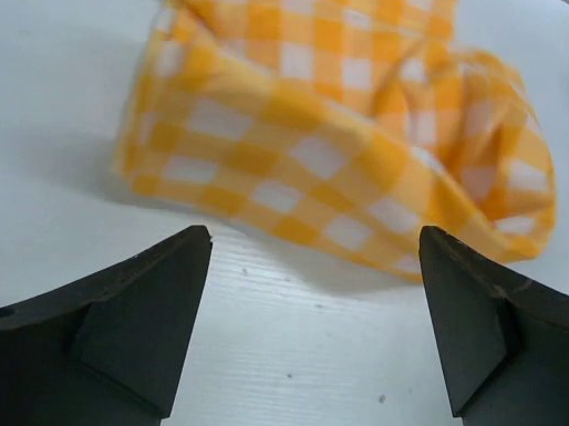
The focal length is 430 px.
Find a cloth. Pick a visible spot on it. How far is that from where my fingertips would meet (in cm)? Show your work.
Where the fingertips would meet: at (319, 236), depth ≈ 14.9 cm
Cloth: at (308, 105), depth ≈ 21.0 cm
Forward = object depth − fingertip depth = 21.0 − 14.9 = 6.1 cm
Right of the fingertips ≈ -0.8 cm
Down from the fingertips ≈ -5.6 cm
Total distance = √(forward² + right² + down²) = √(6.1² + (-0.8)² + (-5.6)²) = 8.3 cm
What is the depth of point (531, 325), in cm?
7.1
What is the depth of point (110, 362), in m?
0.083
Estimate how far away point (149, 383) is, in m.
0.101
